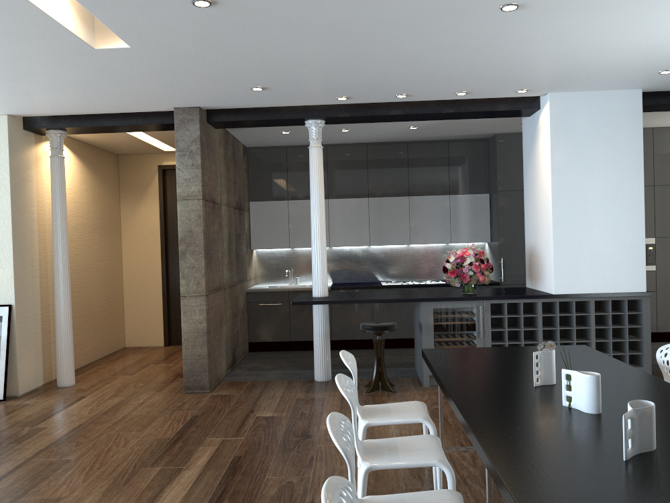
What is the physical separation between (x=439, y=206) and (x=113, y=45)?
18.2ft

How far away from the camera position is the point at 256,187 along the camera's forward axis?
8.89m

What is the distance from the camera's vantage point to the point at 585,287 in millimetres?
6103

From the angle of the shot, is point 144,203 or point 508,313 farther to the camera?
point 144,203

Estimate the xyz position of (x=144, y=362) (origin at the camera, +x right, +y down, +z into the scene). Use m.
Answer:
(-2.56, 1.50, 7.98)

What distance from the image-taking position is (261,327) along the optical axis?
8.50 meters

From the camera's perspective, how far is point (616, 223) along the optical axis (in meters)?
6.08

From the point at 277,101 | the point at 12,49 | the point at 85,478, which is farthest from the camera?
the point at 277,101

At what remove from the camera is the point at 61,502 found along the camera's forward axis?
3635mm

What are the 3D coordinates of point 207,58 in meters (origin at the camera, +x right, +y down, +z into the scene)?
(-0.99, -1.50, 4.61)

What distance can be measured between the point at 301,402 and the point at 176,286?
424 centimetres

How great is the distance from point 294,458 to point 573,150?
4.13 m

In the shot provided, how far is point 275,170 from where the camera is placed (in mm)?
8874

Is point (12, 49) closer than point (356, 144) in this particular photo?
Yes

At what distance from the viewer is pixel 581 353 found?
13.3ft

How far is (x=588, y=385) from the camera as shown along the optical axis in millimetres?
2698

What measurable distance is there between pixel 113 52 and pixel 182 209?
2088 millimetres

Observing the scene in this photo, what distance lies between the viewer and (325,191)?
8852mm

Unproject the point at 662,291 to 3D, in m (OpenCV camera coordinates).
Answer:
(4.56, 0.56, 8.29)

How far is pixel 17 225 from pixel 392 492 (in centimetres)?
499

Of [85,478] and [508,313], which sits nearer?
[85,478]

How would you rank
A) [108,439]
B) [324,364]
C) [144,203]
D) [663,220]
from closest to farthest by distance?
1. [108,439]
2. [324,364]
3. [663,220]
4. [144,203]

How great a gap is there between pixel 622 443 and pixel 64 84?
506 centimetres
